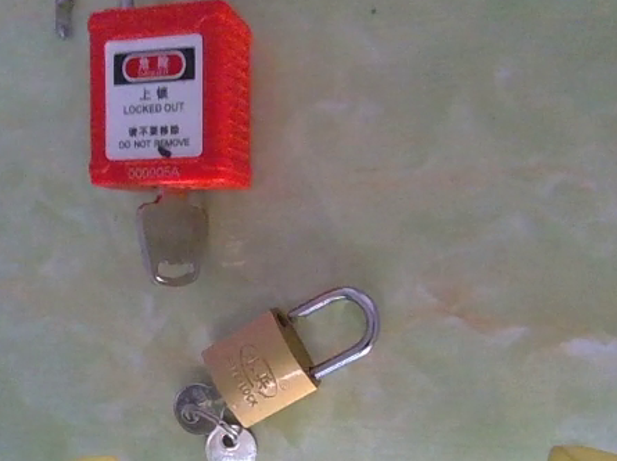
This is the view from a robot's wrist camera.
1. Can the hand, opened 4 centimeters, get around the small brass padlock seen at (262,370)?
Yes
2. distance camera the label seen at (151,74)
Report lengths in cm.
Approximately 13.6 centimeters
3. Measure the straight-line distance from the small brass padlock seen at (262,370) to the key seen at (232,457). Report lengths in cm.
Approximately 3.4 centimeters
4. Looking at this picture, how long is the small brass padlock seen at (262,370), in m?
Approximately 0.048 meters
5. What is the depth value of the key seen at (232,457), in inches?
Approximately 6.3 inches
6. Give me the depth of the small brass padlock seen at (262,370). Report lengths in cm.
Approximately 14.4 centimeters
